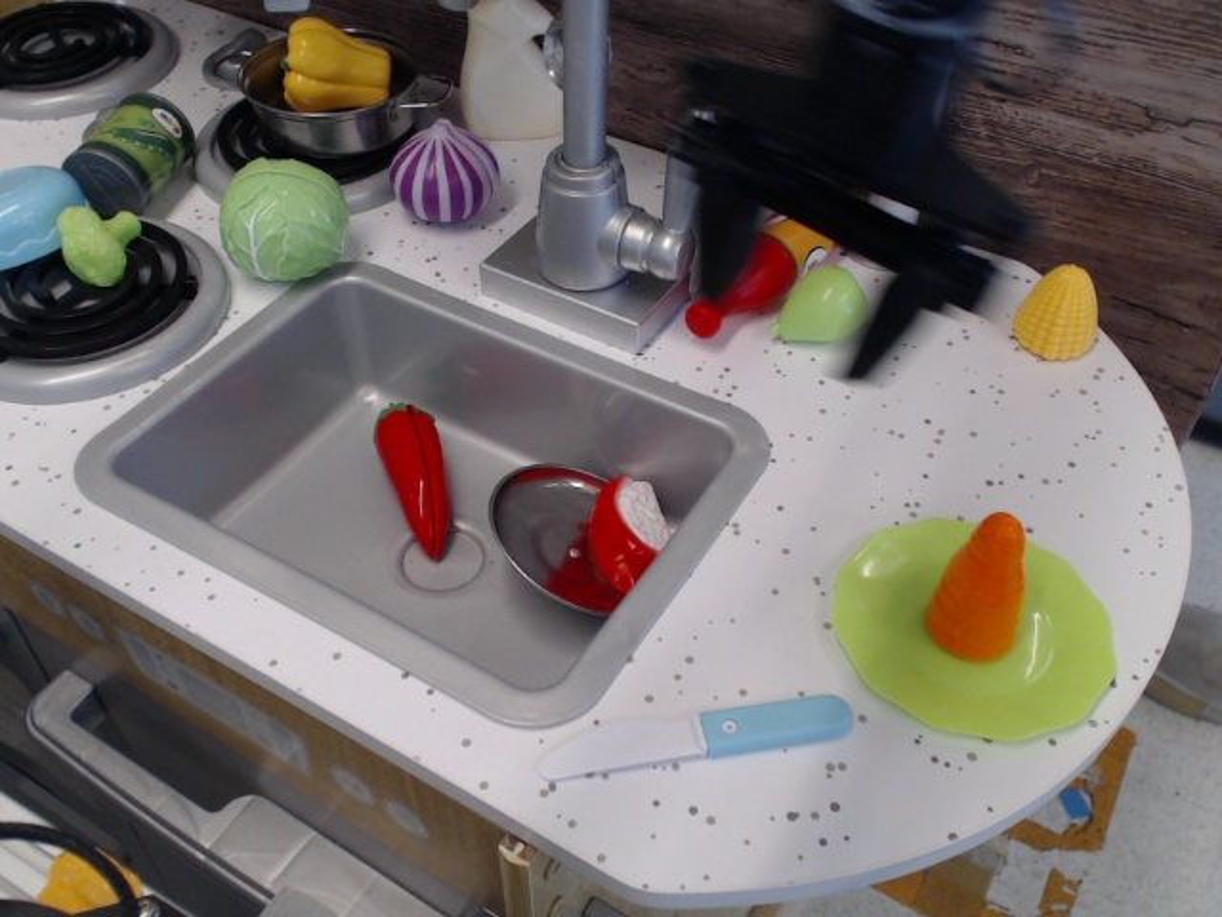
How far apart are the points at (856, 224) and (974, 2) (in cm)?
6.6
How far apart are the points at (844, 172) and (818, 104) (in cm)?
1.9
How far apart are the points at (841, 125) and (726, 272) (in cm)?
7.5
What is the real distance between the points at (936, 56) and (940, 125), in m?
0.050
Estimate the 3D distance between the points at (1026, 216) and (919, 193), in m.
0.028
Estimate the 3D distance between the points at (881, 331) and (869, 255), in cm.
2.1
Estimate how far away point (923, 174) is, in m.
0.303
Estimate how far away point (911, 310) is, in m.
0.313
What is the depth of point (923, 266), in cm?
30.4
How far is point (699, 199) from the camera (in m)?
0.331
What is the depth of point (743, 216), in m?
0.345
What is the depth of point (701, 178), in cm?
32.6
